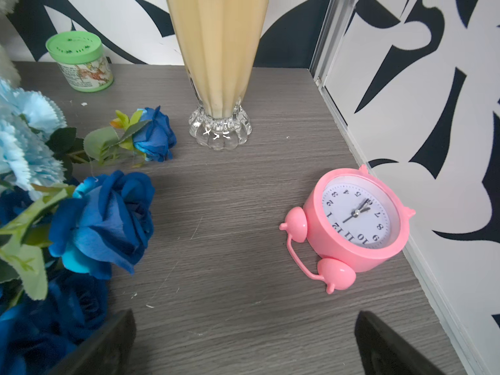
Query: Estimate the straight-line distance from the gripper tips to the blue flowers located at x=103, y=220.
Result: 4.7 in
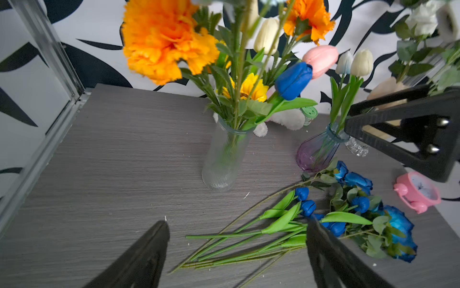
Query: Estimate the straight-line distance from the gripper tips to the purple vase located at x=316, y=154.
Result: 16.1 in
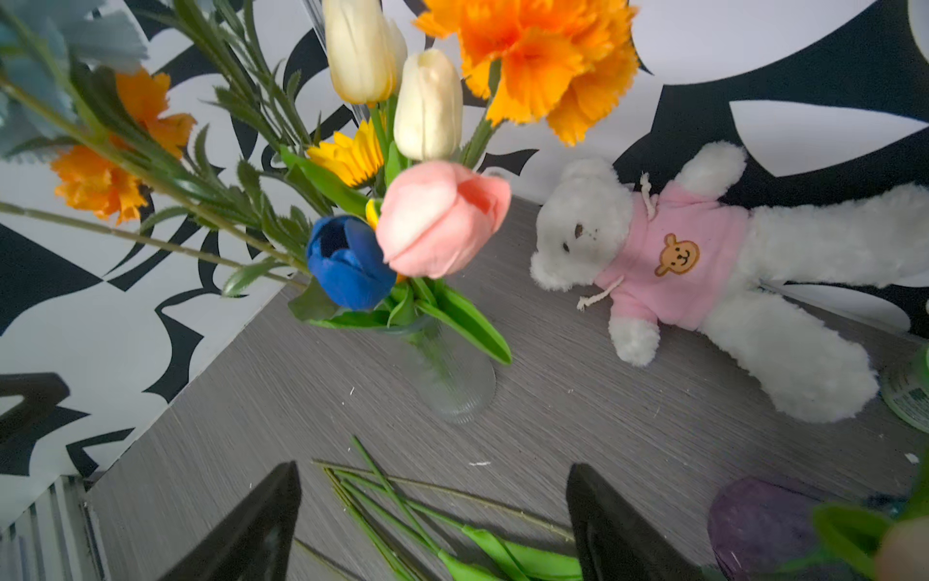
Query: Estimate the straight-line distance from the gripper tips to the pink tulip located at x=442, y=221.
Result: 2.7 in
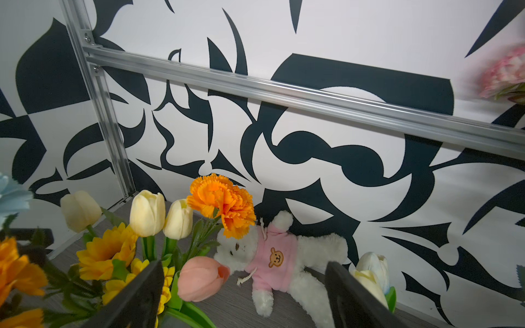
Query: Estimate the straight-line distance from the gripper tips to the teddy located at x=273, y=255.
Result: 14.2 in
